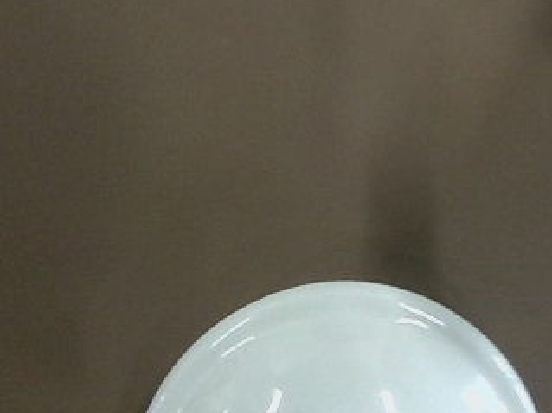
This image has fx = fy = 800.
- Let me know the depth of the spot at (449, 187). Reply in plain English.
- It's about 206 mm away.
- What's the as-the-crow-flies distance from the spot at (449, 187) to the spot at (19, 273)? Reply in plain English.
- Looks like 114 mm.
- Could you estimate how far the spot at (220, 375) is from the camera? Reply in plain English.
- Maybe 201 mm.
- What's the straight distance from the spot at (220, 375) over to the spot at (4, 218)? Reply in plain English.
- 71 mm or so.
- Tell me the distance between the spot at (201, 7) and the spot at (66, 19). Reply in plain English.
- Straight line: 35 mm.
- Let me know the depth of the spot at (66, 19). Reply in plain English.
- Looks like 213 mm.
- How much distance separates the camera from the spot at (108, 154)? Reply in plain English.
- 215 mm, roughly.
